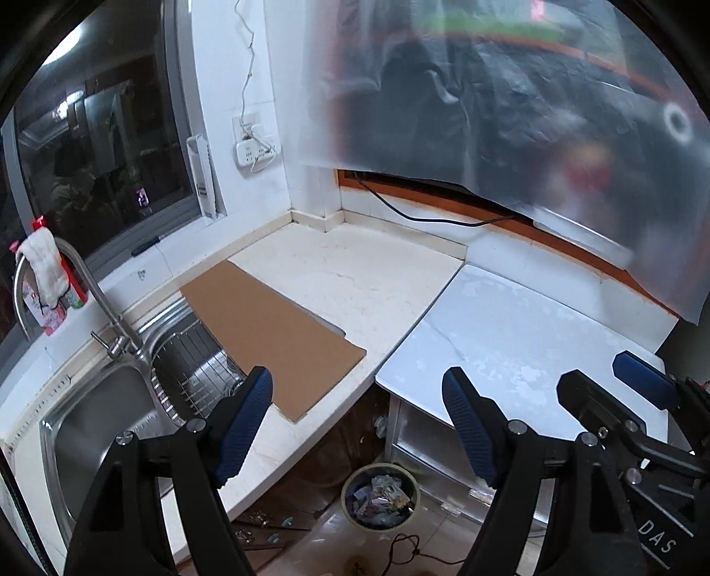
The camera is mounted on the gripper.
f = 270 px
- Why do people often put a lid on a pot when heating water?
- A lid keeps heat in, so the water boils sooner.
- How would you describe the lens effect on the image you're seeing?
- Wide-angle with dark, rounded corners
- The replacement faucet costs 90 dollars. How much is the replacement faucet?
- 90 dollars
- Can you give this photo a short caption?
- Kitchen corner seen past black grippers
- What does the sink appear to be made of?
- The sink appears to be made of stainless steel.
- What is the distance between the camera and the white tabletop seen at (x=510, y=337)?
- 446 millimetres
